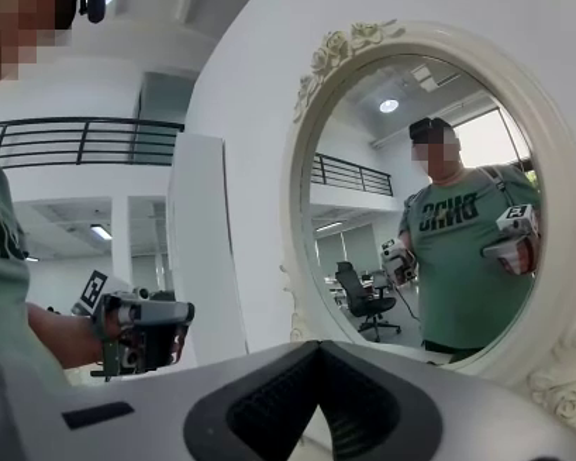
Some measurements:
Operator: Estimate the distance from the camera to the spot at pixel (448, 74).
Robot: Approx. 217 mm.
Operator: How far back from the lens is the spot at pixel (134, 186)?
Robot: Approx. 2720 mm.
Operator: For this photo, is the spot at pixel (234, 329) or the spot at pixel (480, 364) closer to the camera?
Robot: The spot at pixel (480, 364).
Operator: How far off is the spot at pixel (152, 303) from whoever took this picture?
Robot: Approx. 253 mm.
Operator: What's the distance from my viewpoint to the spot at pixel (133, 322)?
Robot: Approx. 242 mm.
